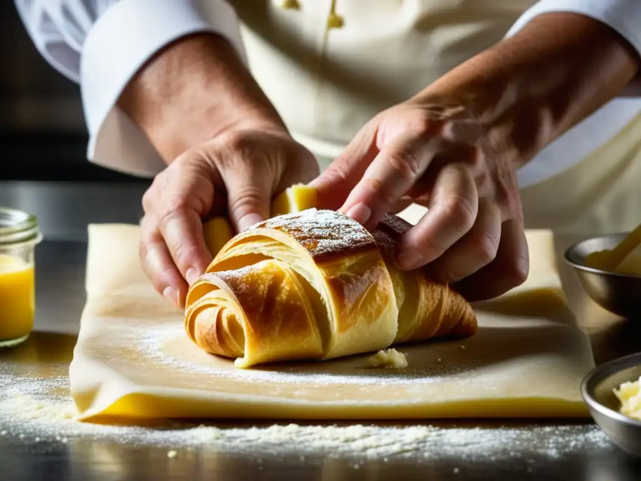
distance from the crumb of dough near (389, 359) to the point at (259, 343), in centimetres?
6.5 centimetres
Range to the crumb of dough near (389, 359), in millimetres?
693 millimetres
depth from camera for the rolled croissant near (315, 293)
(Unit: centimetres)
70.4 centimetres
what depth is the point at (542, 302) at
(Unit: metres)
0.802 metres
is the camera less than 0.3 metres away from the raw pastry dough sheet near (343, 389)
no
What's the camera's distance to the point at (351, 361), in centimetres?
70.5 centimetres
